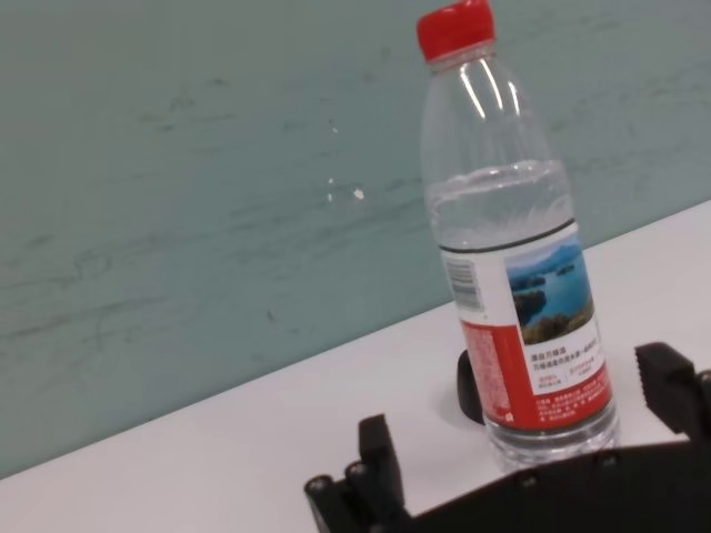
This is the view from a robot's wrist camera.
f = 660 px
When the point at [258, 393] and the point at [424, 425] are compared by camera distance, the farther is the point at [258, 393].
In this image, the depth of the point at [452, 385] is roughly 0.458 metres.
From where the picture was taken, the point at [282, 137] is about 0.547 metres away.
